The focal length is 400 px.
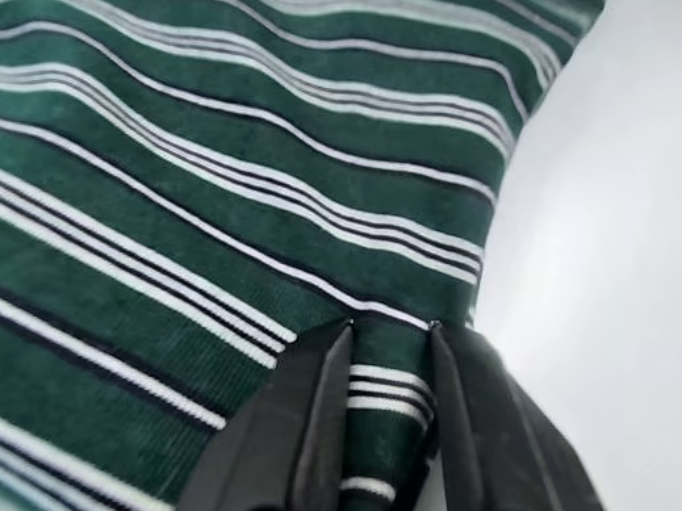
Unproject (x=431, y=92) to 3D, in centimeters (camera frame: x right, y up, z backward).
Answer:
(2.9, 5.0, -12.7)

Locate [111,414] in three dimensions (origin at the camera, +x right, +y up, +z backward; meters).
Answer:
(-0.047, -0.033, -0.085)

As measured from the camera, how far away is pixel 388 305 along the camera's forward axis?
9.7 centimetres

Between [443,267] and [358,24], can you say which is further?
[358,24]

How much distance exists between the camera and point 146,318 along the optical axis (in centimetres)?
9.6

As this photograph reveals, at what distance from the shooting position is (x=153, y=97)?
132mm

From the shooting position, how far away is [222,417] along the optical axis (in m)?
0.086

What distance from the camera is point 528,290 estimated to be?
4.47 inches

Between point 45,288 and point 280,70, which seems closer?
point 45,288

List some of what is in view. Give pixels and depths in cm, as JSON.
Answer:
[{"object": "cloth", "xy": [212, 185], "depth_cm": 11.6}]

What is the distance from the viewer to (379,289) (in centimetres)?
10.0

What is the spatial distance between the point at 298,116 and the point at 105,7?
0.079 metres

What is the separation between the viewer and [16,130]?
4.78 inches

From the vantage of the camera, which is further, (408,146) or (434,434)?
(408,146)

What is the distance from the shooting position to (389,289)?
100mm

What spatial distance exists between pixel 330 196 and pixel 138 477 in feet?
0.258

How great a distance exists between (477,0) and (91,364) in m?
0.160
